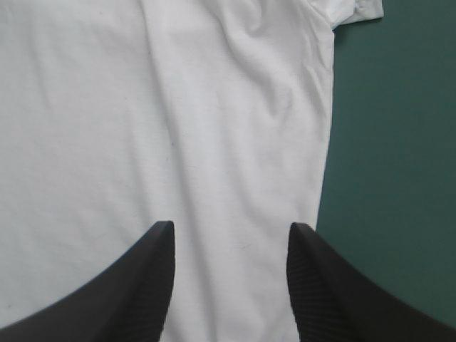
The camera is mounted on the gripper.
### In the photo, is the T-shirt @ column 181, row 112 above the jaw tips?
Yep

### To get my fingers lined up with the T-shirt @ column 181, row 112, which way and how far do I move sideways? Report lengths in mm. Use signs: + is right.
-44

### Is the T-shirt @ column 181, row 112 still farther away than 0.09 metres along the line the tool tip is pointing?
Yep

